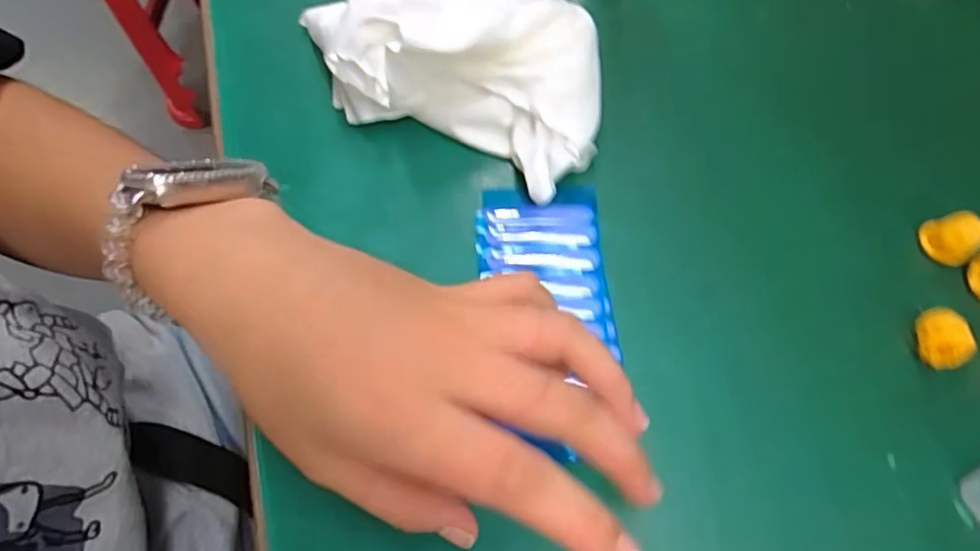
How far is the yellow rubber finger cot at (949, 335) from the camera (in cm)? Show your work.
Edge pixels: (914, 340), (976, 340)
Real size: about 2.6 cm
Size in the image = 976 - 914 = 62 px
Focal length: about 610 px
Distance = focal length * real size / size in the image = 610 * 2.6 / 62 = 25.6 cm
